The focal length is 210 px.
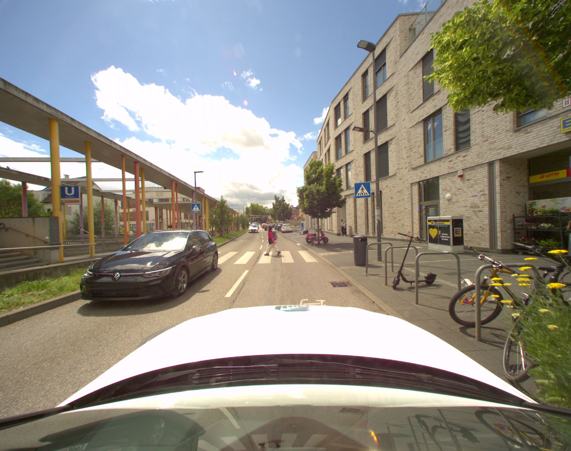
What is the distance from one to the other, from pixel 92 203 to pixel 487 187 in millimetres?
19230

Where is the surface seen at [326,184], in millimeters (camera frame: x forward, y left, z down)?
(13881, -2383, -2559)

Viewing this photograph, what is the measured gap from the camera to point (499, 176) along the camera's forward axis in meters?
8.25

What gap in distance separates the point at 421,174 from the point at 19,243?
1922 cm

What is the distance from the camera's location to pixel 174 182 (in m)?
21.9

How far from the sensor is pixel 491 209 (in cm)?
858

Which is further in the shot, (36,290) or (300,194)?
(300,194)

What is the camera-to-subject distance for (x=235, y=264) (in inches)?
330

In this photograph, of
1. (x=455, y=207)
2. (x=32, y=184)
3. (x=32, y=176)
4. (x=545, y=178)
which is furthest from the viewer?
(x=32, y=184)

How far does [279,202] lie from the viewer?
41.5m

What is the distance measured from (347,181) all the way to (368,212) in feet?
16.2

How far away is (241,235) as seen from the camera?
30304 millimetres

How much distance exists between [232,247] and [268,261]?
6.67 meters

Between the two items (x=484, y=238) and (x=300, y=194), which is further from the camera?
(x=300, y=194)

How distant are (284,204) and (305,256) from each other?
1236 inches

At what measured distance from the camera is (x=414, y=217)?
13.1 metres

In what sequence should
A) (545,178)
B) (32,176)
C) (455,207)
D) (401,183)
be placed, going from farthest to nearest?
(32,176), (401,183), (455,207), (545,178)

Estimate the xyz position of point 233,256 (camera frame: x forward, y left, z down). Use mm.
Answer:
(10624, 2791, 1588)

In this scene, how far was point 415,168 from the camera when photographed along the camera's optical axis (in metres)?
12.8

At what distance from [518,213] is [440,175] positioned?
141 inches

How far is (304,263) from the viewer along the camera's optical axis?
8.52 metres

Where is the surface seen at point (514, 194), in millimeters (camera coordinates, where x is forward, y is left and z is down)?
(8393, -8848, -1146)

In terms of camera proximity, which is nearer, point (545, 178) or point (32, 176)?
point (545, 178)
